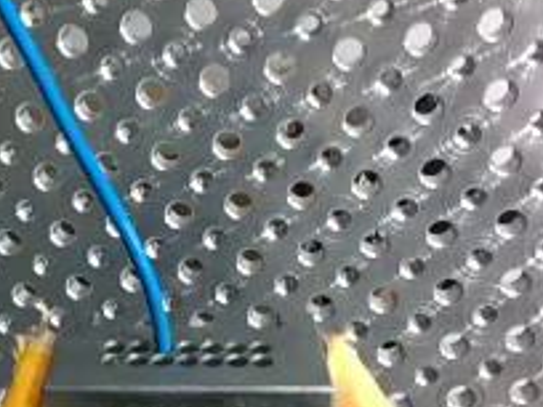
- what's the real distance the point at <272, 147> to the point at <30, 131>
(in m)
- 0.077 m
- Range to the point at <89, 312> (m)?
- 0.271 m
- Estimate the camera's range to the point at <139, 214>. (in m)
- 0.258 m
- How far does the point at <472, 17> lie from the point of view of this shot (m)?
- 0.238 m
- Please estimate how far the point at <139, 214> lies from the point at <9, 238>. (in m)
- 0.049 m
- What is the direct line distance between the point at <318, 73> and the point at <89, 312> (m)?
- 0.111 m
